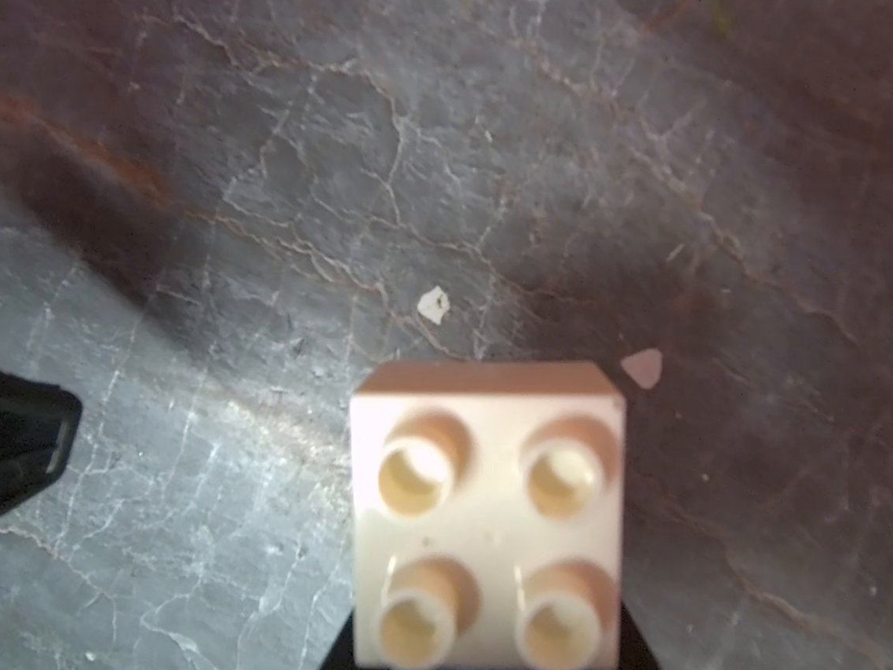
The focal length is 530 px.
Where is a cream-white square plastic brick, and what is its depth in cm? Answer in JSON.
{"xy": [487, 446], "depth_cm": 6.1}
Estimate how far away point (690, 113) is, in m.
0.11
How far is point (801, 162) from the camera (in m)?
0.11
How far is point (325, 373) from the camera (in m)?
0.12
